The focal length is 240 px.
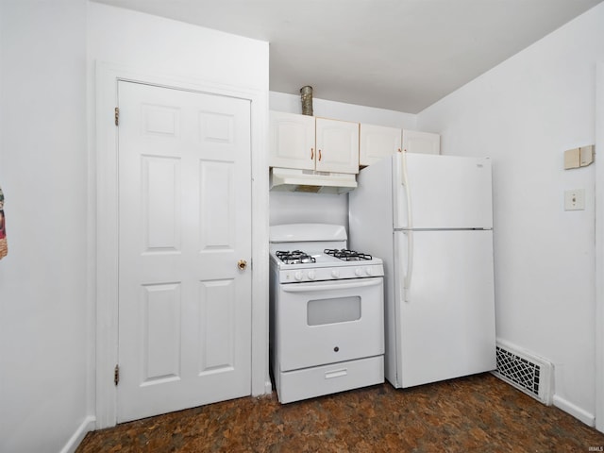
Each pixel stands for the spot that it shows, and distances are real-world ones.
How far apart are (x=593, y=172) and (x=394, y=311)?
4.78 feet

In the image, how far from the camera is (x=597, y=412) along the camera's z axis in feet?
4.44

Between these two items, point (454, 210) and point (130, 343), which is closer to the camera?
point (130, 343)

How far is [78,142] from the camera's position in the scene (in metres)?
1.31

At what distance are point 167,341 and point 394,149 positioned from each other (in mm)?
2468

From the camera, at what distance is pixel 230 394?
1623 mm

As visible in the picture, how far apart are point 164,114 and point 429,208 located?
192cm

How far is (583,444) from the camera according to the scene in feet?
4.18

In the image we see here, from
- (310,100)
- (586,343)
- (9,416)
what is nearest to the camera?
(9,416)

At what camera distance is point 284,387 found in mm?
1562

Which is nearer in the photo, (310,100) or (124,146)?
(124,146)

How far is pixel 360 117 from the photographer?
2.68 m

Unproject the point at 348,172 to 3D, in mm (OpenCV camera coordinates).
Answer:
(438, -509, 2215)

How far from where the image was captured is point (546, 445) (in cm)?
127

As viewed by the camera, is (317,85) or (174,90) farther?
(317,85)

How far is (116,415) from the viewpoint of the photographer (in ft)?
4.64

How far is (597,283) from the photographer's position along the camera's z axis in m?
1.37

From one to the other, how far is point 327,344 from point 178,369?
0.99m

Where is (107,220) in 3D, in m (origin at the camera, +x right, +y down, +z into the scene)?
(-1.16, -0.04, 1.41)

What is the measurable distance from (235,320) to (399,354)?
119 cm

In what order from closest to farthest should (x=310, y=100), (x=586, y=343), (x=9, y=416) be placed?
(x=9, y=416), (x=586, y=343), (x=310, y=100)

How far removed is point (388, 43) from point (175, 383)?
2791mm

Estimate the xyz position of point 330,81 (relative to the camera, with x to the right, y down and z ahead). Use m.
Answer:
(0.27, -1.37, 2.23)
